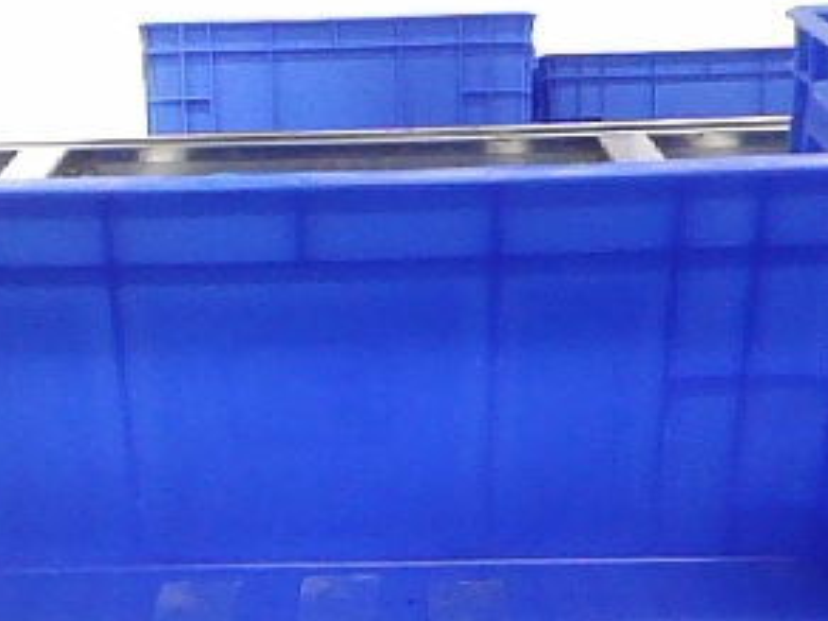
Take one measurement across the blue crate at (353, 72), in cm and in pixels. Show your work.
True size ≈ 42.2 cm
Edge pixels: (149, 79), (532, 69)
Apparent size = √((532 − 149)² + (79 − 69)²) = 383 px
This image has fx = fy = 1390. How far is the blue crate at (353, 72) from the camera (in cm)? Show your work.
Distance from the camera = focal length × true size ÷ apparent size = 1390 × 42.2 ÷ 383 = 153.2 cm
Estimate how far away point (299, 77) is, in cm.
154.8
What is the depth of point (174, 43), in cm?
154.9
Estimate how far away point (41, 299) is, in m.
0.512
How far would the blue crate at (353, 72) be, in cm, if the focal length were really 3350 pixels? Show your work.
Distance from the camera = focal length × true size ÷ apparent size = 3350 × 42.2 ÷ 383 = 369.1 cm
